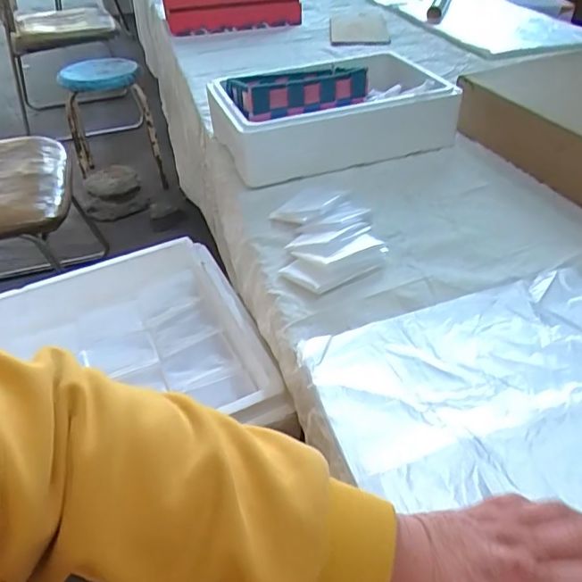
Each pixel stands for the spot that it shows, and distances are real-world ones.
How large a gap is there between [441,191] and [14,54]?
1960 mm

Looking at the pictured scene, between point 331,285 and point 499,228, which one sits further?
point 499,228

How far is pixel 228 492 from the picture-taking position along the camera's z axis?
271 millimetres

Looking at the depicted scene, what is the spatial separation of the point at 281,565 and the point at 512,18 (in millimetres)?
1261

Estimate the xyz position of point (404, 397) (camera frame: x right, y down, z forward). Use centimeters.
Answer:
(9.4, 8.8, 43.2)

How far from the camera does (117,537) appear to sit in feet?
0.84

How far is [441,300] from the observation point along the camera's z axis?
20.17 inches

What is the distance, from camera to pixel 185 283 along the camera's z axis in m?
0.73

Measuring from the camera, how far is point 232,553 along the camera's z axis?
262mm

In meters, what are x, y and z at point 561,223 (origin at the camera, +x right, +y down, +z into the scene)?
(0.311, -0.078, 0.600)

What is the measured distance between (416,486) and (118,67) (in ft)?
5.38

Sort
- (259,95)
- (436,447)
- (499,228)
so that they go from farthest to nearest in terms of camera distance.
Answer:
(259,95)
(499,228)
(436,447)

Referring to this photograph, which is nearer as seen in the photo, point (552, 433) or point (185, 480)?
point (185, 480)

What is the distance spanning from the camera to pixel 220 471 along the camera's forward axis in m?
0.28

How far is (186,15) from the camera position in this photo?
3.936 feet

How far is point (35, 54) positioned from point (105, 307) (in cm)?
174.2

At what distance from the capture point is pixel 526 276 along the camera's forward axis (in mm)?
528

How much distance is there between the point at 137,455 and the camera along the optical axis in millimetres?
264

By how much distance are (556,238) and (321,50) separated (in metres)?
0.76

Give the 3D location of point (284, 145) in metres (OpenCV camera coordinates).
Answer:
(-0.009, -0.189, 0.675)

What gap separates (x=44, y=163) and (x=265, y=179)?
29.00 inches

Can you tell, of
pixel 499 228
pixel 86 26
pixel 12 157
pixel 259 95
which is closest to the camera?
pixel 499 228

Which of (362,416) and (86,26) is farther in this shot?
(86,26)
